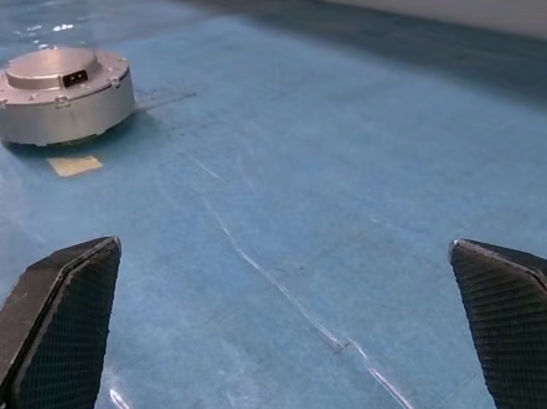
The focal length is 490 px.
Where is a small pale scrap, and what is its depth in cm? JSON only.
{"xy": [76, 166], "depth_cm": 28.9}
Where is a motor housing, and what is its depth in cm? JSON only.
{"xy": [57, 97], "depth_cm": 28.7}
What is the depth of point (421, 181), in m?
0.257
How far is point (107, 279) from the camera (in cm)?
9.2
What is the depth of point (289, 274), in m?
0.202
